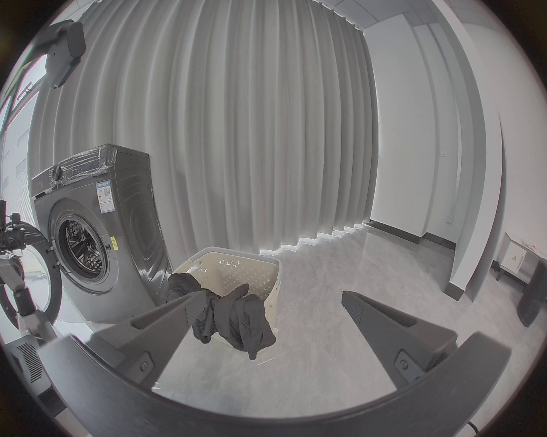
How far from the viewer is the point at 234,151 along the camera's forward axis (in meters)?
0.92

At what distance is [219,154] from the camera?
0.85 meters

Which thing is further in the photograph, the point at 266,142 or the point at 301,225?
the point at 301,225

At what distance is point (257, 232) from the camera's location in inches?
43.24

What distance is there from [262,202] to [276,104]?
0.72 metres

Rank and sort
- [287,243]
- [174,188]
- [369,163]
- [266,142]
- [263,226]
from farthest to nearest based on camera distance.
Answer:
1. [369,163]
2. [287,243]
3. [263,226]
4. [266,142]
5. [174,188]

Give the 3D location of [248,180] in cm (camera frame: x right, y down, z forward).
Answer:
(-17.1, -26.1, 98.0)

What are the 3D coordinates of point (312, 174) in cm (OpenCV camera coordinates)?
(32.8, -37.8, 121.0)

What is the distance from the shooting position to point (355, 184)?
1.49 meters

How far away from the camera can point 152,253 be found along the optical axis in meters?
0.61

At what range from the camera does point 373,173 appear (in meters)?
1.62

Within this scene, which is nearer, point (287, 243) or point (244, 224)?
point (244, 224)

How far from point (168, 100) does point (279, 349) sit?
57.54 inches

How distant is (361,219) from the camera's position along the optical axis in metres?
1.75

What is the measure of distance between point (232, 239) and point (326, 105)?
1.37 meters

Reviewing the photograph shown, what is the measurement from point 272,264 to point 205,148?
81.4 cm

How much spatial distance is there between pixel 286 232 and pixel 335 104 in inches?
49.85

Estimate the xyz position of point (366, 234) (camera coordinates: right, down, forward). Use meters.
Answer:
(1.105, 0.192, 1.591)

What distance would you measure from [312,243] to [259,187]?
783mm

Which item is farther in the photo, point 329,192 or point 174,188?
point 329,192

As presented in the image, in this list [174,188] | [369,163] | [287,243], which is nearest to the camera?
[174,188]

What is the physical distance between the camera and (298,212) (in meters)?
1.23

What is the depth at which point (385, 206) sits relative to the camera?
1.62 meters
